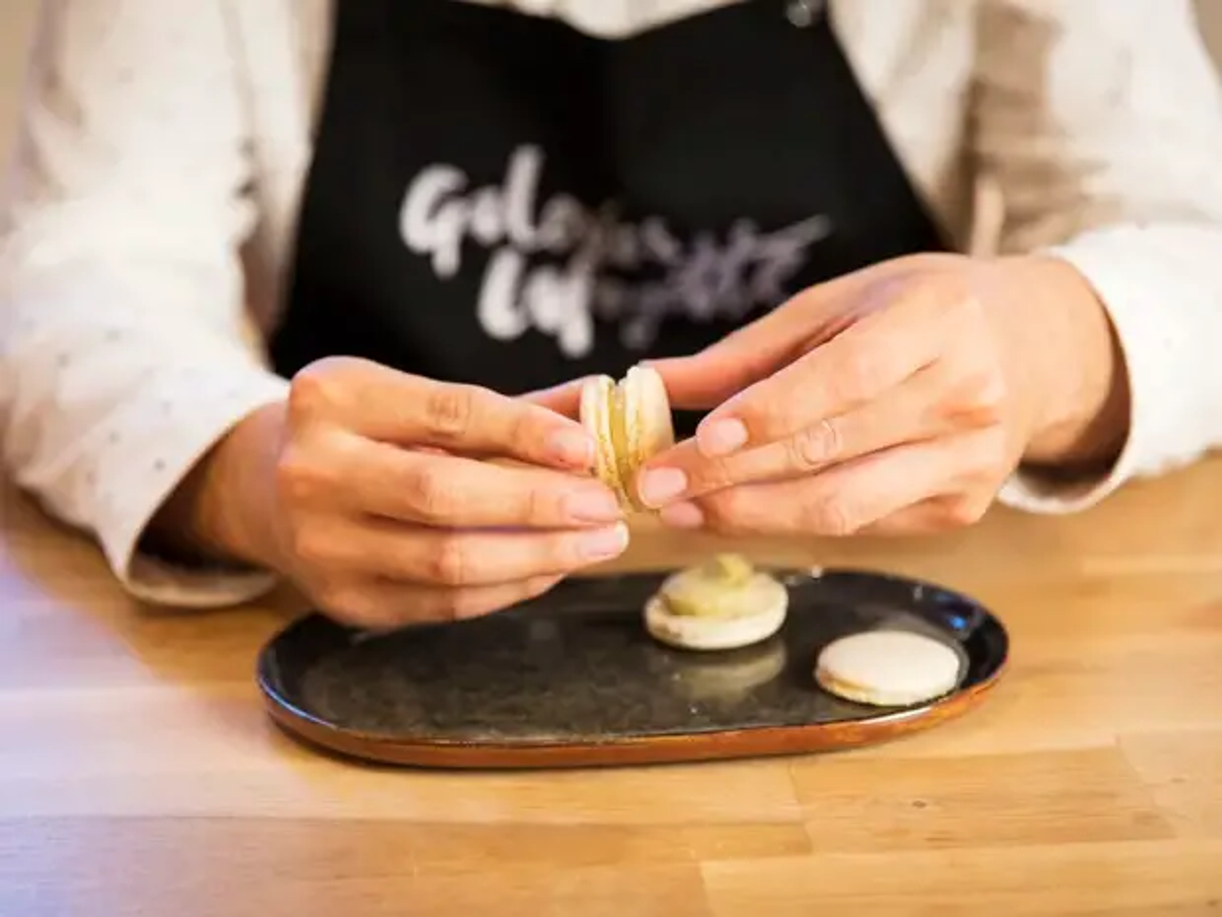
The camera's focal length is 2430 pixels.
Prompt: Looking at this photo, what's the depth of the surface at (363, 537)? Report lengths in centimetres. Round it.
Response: Depth: 78 cm.

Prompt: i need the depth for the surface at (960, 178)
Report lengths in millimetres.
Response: Around 1061 mm.

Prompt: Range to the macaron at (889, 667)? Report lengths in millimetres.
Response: It's 752 mm away.

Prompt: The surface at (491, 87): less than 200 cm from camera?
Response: Yes

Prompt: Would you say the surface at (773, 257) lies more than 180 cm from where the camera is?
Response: No

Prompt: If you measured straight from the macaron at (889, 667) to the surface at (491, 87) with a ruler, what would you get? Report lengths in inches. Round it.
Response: They're about 14 in apart.

